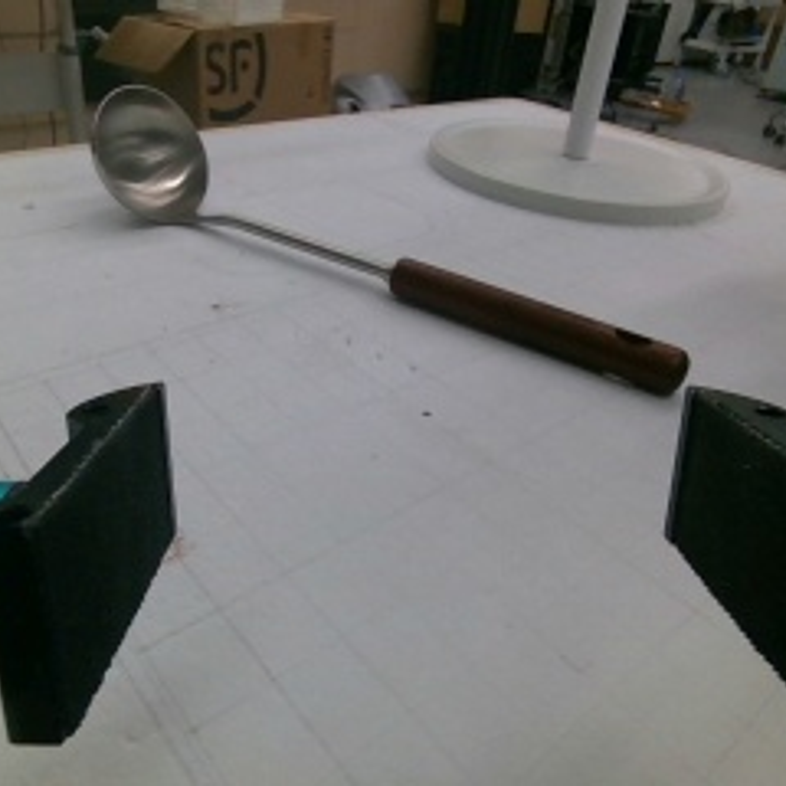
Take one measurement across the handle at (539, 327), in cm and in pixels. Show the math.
Actual size ≈ 12.5 cm
Edge pixels: (390, 277), (681, 375)
Apparent size = √((681 − 390)² + (375 − 277)²) = 307 px
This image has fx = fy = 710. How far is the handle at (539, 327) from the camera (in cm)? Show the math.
Depth = focal length × actual size ÷ apparent size = 710 × 12.5 ÷ 307 = 28.9 cm
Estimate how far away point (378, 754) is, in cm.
14.7
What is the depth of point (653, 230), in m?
0.426
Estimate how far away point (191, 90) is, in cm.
171.2
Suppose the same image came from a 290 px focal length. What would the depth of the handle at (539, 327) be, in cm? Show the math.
Depth = focal length × actual size ÷ apparent size = 290 × 12.5 ÷ 307 = 11.8 cm
